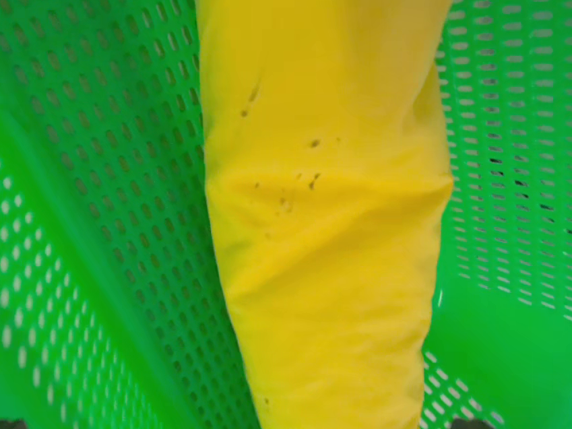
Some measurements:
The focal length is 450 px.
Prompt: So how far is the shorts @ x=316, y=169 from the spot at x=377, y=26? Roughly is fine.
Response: 0.05m

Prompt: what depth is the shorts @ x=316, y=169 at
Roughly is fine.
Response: 0.17m

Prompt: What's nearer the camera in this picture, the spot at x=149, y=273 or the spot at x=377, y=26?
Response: The spot at x=377, y=26

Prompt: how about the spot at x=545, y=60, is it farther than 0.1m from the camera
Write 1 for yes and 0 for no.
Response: 1

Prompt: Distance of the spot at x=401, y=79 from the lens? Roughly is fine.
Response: 0.16m

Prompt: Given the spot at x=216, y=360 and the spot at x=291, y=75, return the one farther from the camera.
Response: The spot at x=216, y=360

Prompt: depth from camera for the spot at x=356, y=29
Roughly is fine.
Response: 0.15m

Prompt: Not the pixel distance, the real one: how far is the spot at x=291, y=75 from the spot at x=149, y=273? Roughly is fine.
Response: 0.11m

